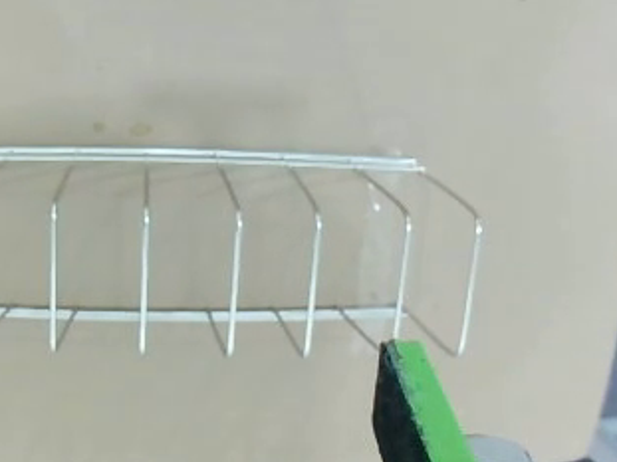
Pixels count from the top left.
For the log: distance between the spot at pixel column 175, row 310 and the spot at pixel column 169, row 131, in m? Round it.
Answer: Approximately 0.10 meters.
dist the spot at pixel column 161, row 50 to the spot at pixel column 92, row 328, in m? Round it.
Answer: roughly 0.16 meters
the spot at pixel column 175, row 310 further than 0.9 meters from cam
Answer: no
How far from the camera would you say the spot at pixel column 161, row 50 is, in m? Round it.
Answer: Estimated at 0.37 meters.
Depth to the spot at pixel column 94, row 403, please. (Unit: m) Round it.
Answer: Approximately 0.40 meters.
